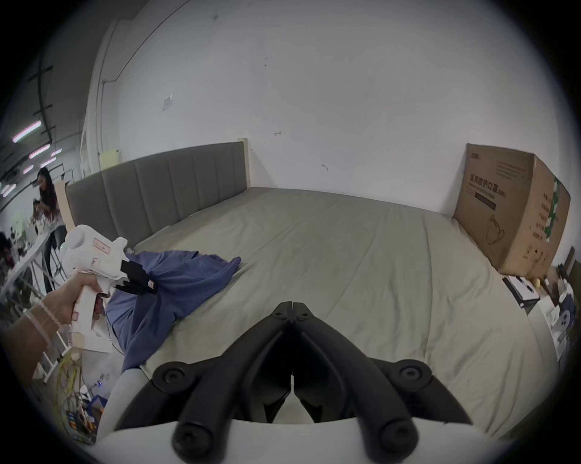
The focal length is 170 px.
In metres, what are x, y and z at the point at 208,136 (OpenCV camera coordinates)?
(-0.722, -0.854, 1.271)

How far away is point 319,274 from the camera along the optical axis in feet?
1.401

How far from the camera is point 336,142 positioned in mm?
947

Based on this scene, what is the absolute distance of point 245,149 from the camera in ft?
3.792

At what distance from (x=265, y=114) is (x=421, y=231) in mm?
1189

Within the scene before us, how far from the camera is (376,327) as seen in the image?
0.278 metres

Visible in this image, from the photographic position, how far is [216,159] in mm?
922

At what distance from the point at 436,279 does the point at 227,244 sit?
2.192 feet

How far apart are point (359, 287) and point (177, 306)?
425 millimetres

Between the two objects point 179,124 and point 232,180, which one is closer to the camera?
point 232,180

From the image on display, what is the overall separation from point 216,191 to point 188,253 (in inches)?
23.94

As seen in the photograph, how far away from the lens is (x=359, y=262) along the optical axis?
0.463 meters

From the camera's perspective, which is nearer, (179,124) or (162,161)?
(162,161)

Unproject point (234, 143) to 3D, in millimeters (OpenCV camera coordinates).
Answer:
(-381, -603, 1033)

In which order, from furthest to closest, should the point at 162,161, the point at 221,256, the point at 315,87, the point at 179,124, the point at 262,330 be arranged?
1. the point at 179,124
2. the point at 315,87
3. the point at 162,161
4. the point at 221,256
5. the point at 262,330

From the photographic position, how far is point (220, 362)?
51 mm

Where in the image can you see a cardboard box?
(515, 207)

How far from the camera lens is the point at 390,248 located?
1.684ft
